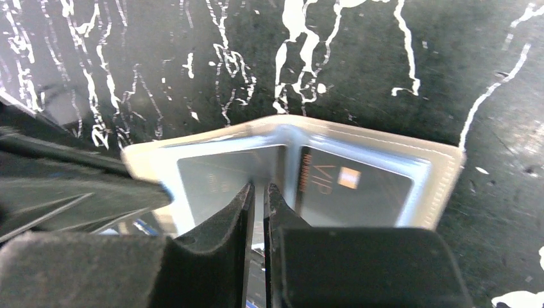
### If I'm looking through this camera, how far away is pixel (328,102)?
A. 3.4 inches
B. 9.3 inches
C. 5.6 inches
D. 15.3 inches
C. 5.6 inches

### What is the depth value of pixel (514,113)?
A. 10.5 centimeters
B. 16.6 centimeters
A. 10.5 centimeters

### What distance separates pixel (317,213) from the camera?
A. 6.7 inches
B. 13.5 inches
A. 6.7 inches

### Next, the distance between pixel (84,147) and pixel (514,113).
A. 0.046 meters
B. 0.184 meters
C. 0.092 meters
B. 0.184 meters

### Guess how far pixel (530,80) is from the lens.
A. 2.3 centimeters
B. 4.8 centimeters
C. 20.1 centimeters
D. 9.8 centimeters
D. 9.8 centimeters

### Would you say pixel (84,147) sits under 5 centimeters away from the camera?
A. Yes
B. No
B. No

